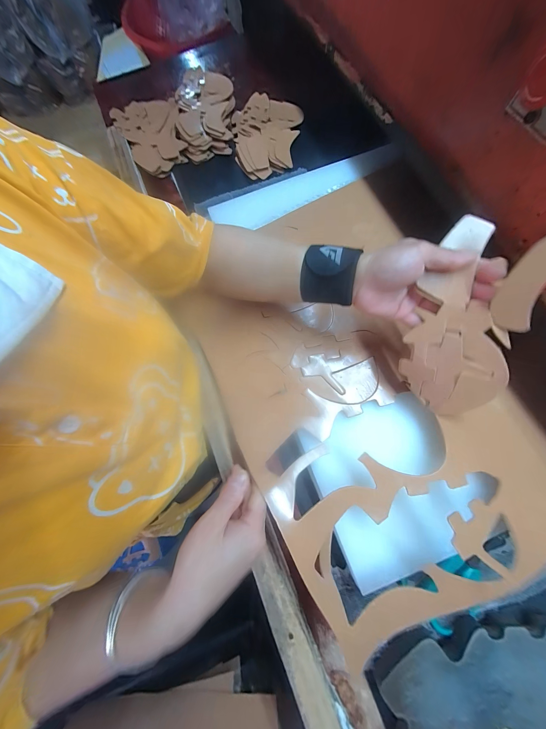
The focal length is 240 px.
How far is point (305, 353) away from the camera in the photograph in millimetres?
329

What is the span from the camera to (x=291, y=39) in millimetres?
463

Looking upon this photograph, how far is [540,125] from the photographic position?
0.223 m

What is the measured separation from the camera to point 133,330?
0.206m

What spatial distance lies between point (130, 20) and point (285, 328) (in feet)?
4.509

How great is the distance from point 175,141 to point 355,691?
924 mm

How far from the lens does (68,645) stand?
0.649 feet

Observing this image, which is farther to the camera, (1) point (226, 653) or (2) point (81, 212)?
(1) point (226, 653)

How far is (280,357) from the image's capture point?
333 mm

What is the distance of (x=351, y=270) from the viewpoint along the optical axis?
0.731ft

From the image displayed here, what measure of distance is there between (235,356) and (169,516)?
270 mm

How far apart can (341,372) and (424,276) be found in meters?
0.144

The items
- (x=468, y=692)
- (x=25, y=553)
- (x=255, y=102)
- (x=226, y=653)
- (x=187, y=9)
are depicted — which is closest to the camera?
(x=25, y=553)

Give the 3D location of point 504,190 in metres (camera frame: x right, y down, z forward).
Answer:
(0.264, -0.199, 0.269)

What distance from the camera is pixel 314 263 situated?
237 millimetres

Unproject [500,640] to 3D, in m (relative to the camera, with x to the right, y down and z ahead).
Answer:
(0.244, 0.295, 0.253)

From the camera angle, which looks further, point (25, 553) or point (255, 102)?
point (255, 102)

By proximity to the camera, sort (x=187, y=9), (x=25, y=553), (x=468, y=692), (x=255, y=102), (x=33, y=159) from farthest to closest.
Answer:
(x=187, y=9), (x=255, y=102), (x=468, y=692), (x=33, y=159), (x=25, y=553)

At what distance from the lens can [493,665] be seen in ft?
0.817

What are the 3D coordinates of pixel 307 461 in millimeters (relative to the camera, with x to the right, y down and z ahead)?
(37, 104, 251)

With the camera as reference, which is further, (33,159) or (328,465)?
(328,465)

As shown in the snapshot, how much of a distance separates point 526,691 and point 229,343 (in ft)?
1.651

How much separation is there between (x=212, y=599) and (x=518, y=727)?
0.352 m
